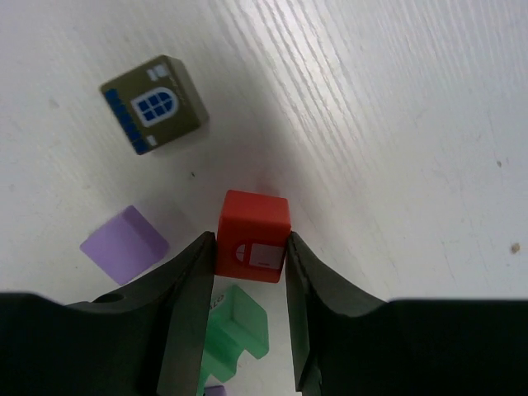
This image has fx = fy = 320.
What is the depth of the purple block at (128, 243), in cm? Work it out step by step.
Actual size ≈ 3.2 cm
Edges: (102, 269), (149, 224)
Size in pixels = √((149 - 102)² + (269 - 224)²) = 65 px
Depth = focal length × actual size / size in pixels = 320 × 3.2 / 65 = 15.8 cm
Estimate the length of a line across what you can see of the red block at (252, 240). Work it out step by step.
Actual size ≈ 3.9 cm
Edges: (247, 278), (259, 195)
Size in pixels = √((259 - 247)² + (278 - 195)²) = 84 px
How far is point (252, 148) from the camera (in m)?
0.16
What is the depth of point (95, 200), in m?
0.17
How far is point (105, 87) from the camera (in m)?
0.12
